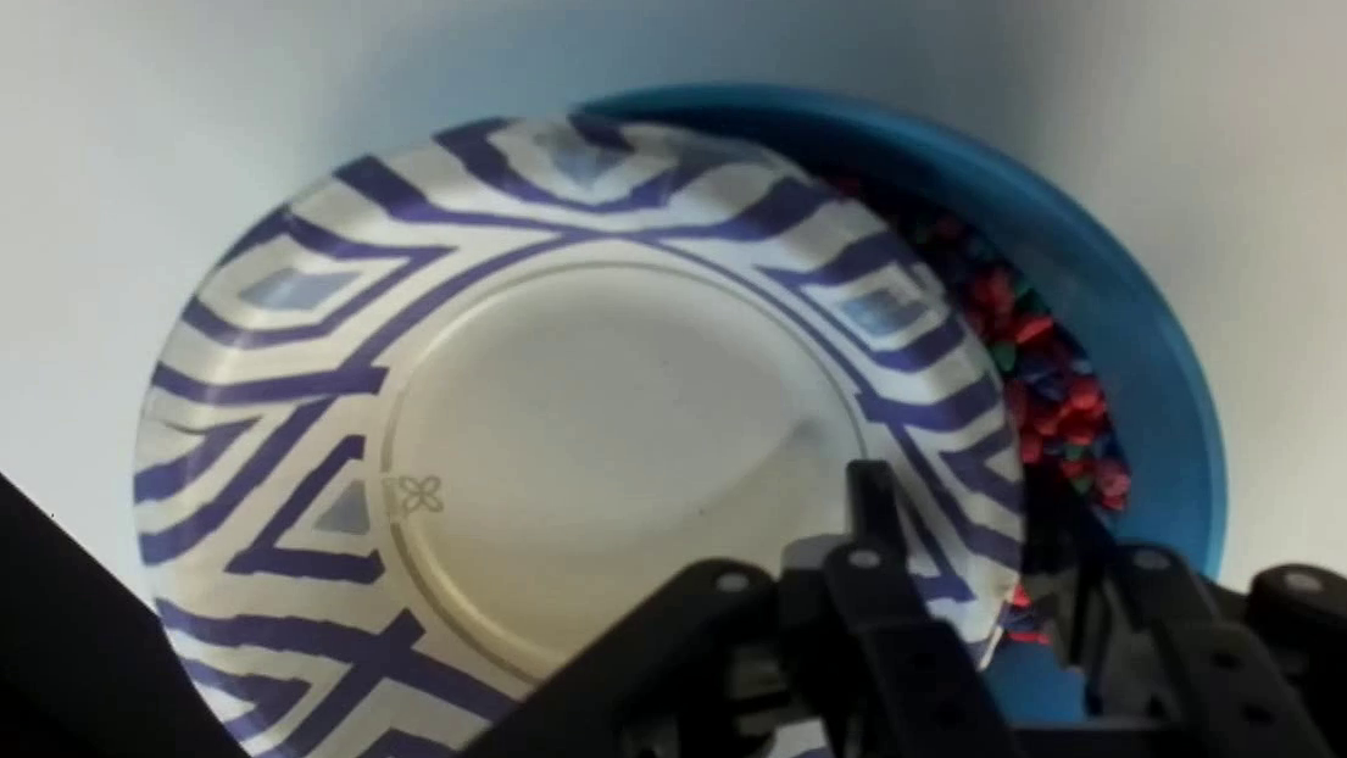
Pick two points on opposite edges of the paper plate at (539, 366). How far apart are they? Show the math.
Real size ≈ 14.5 cm
Opposite edges: (145, 560), (959, 320)
Apparent size = √((959 − 145)² + (560 − 320)²) = 849 px
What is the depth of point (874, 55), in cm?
18.6
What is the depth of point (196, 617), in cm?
15.9
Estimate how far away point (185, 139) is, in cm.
20.4
